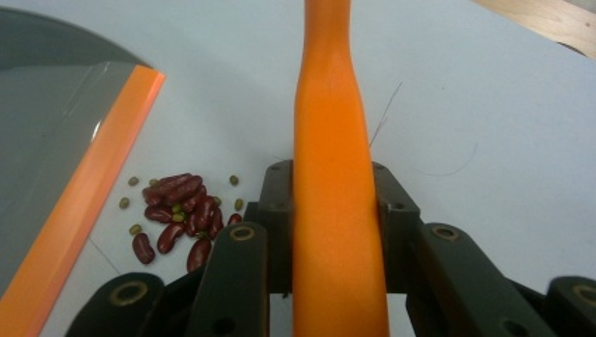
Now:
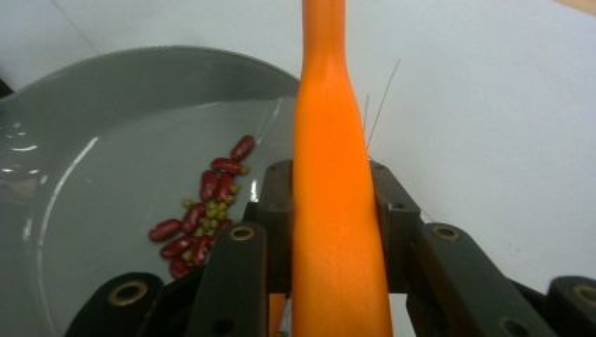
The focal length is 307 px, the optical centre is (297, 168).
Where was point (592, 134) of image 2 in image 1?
[399, 85]
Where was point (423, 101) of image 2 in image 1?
[253, 61]
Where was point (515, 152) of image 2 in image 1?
hidden
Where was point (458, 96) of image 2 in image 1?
[288, 54]
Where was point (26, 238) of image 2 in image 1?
out of view
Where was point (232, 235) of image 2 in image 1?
on the gripper
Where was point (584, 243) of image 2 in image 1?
hidden
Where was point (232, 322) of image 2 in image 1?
on the gripper
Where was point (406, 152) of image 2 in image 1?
[227, 110]
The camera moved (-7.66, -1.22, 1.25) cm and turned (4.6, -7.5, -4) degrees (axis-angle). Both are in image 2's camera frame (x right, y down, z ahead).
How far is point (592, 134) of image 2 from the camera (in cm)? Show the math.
Same point in image 1: (399, 85)
Lens distortion: small
With the camera's turn undone = (399, 85) rotated by (-4.6, 7.5, 4) degrees = (449, 116)
Parallax in x = 449 − 592 = -143 px
Pixels from centre = 449 − 297 = 152 px
Depth = (focal length × move right − pixels from centre × move ahead) ÷ parallax = (307 × (-7.66) − 152 × 1.25) ÷ (-143) = (-2351.62 − 190) ÷ (-143) = -2541.62 ÷ (-143) = 17.8 cm
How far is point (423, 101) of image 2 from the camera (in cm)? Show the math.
Same point in image 1: (253, 61)
Lens distortion: small
With the camera's turn undone = (253, 61) rotated by (-4.6, 7.5, 4) degrees = (300, 87)
Parallax in x = 300 − 423 = -123 px
Pixels from centre = 300 − 297 = 3 px
Depth = (focal length × move right − pixels from centre × move ahead) ÷ parallax = (307 × (-7.66) − 3 × 1.25) ÷ (-123) = (-2351.62 − 3.75) ÷ (-123) = -2355.37 ÷ (-123) = 19.1 cm
